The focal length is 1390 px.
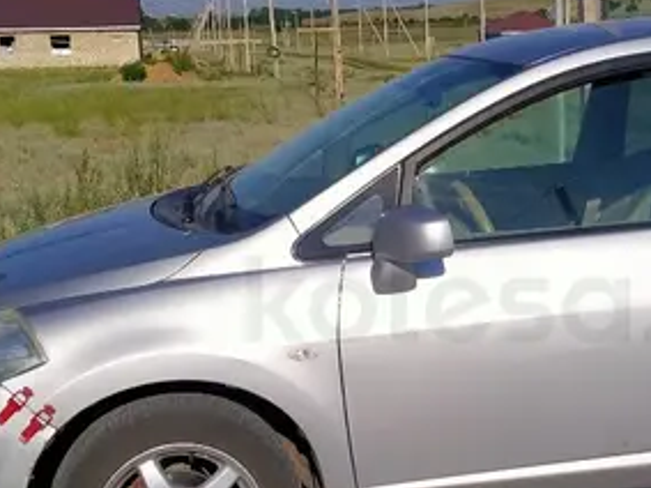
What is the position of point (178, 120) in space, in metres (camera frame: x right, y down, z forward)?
(-2.92, -2.48, 28.85)

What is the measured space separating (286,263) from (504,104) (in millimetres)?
833

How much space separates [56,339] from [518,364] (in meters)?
1.31

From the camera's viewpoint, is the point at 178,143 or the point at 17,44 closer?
the point at 178,143

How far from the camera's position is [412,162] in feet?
13.7

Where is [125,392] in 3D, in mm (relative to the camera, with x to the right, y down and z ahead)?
(-560, 422, 4029)

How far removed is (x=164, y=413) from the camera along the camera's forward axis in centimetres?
401

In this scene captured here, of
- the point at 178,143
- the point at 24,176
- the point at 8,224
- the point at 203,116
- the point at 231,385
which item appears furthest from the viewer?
the point at 203,116

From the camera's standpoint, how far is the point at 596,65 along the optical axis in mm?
4314

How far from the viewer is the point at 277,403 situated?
4025 millimetres

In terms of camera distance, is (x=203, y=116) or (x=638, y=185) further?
(x=203, y=116)

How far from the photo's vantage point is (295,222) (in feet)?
13.5

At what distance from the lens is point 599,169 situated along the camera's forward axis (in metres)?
4.38

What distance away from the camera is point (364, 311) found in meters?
4.01

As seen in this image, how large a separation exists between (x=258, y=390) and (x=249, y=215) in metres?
0.67

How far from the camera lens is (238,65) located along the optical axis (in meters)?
60.8

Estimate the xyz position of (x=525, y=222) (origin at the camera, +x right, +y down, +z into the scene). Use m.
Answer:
(0.61, -0.07, 4.20)

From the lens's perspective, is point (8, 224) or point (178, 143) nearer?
point (8, 224)

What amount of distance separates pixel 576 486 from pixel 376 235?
3.30ft

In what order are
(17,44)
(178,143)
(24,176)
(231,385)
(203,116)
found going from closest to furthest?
(231,385) → (24,176) → (178,143) → (203,116) → (17,44)

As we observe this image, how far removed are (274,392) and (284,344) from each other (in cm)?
14

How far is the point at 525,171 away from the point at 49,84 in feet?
159

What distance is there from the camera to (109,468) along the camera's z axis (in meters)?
4.01
